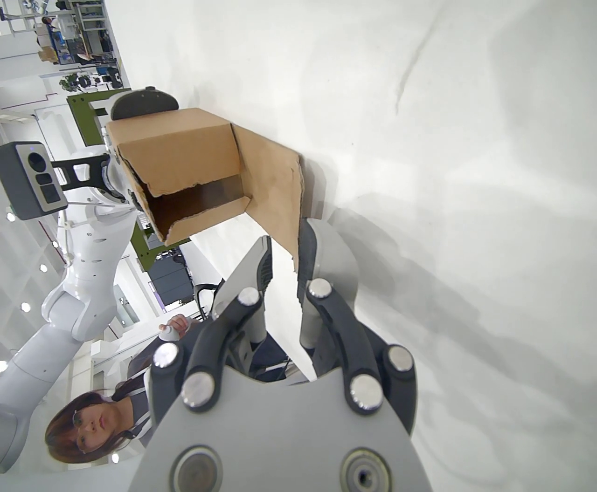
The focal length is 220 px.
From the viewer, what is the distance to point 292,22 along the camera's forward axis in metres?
0.085

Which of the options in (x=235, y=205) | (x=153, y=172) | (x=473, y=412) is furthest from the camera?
(x=235, y=205)

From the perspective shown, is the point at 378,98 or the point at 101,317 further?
the point at 101,317

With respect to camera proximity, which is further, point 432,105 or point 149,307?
point 149,307

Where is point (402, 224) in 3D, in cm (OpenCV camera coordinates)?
(4.3, -0.5, 8.4)

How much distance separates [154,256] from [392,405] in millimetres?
1120

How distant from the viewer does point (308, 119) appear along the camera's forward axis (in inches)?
3.99

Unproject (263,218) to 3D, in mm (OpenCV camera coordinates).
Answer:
(-21, -15, 178)

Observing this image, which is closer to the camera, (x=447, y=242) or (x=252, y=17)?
(x=447, y=242)

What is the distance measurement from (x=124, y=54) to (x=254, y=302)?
602 mm

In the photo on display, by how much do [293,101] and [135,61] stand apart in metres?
0.444

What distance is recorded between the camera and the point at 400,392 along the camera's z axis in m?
0.059

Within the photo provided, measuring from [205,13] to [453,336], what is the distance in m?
0.225

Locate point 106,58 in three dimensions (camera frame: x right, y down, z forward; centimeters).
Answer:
(-382.8, -374.5, 427.8)

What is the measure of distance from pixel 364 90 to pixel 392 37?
0.016 meters

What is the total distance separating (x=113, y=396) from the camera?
29.76 inches

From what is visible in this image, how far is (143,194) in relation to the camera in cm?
16.0

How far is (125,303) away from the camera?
17.150ft

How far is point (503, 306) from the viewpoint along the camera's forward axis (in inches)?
2.52

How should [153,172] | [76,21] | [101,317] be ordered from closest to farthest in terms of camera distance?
[153,172]
[101,317]
[76,21]

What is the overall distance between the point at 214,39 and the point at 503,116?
16.8cm

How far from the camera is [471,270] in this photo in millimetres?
69

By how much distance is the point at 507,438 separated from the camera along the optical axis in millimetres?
77
